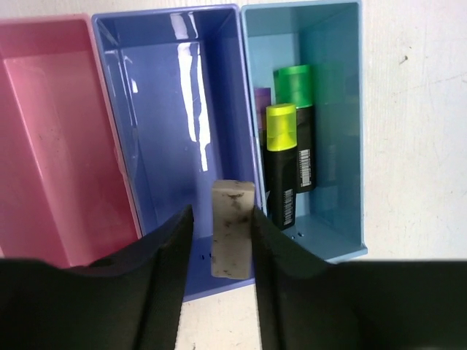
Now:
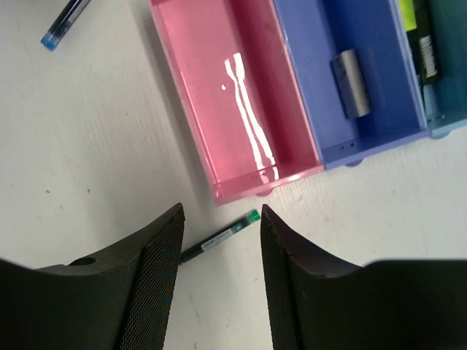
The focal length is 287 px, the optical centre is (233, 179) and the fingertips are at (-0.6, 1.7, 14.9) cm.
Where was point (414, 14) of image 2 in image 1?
[295, 131]
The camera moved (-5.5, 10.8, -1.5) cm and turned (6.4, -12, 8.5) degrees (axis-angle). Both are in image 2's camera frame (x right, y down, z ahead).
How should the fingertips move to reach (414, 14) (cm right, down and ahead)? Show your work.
Same point in image 1: (295, 131)
Lens distortion: small
Without the rotation = (295, 131) rotated by (-6.4, 12, -8.5) degrees = (354, 148)
Disparity in y = 148 - 14 = 134 px
Pixels from centre = 148 - 179 = -31 px
Depth = (focal length · move down - pixels from centre · move ahead) / disparity = (287 · 10.8 - (-31) · (-1.5)) / 134 = (3099.6 - 46.5) / 134 = 3053.1 / 134 = 22.8 cm
Right of the camera ≈ 14.6 cm
Down from the camera ≈ -13.3 cm
Offset = (right, down, depth) - fingertips = (14.6, -13.3, 22.8) - (-0.6, 1.7, 14.9) = (15.2, -15.0, 7.9) cm
Between the fingers? no
